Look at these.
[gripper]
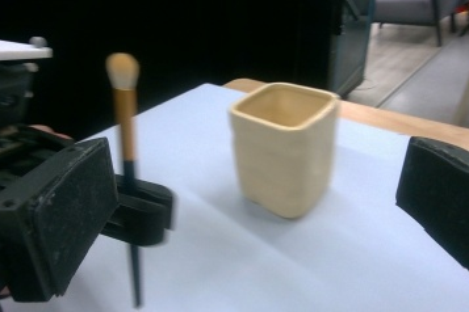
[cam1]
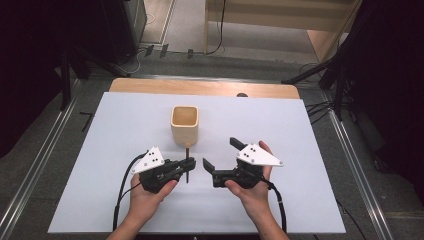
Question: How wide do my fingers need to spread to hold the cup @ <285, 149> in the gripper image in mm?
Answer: 96 mm

